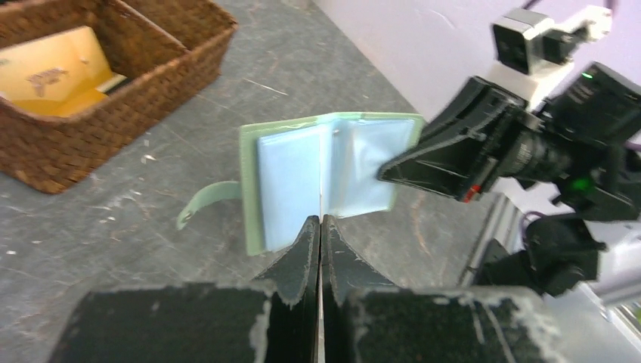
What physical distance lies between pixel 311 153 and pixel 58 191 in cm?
19.5

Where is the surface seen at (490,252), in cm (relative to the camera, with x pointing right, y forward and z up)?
(27.2, 53.7, -11.6)

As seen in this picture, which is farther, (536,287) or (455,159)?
(536,287)

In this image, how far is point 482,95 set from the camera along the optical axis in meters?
0.281

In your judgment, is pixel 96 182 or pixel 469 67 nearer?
pixel 96 182

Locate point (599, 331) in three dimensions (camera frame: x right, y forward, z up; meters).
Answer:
(0.506, 0.599, -0.276)

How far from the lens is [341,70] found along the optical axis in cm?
64.7

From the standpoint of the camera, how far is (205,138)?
1.178 feet

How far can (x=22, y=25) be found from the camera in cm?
24.4

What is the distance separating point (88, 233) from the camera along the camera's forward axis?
24.4cm

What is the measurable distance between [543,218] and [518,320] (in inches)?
19.34

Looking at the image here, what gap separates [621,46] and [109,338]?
0.771 metres

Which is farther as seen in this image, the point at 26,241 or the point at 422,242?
the point at 422,242

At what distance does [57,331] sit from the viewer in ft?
0.669

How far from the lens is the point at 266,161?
0.706 feet

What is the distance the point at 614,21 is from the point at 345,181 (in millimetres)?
600

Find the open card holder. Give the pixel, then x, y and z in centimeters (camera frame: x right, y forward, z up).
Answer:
[302,181], at (-1.7, 24.0, 0.0)

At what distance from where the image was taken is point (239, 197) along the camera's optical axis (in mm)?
339
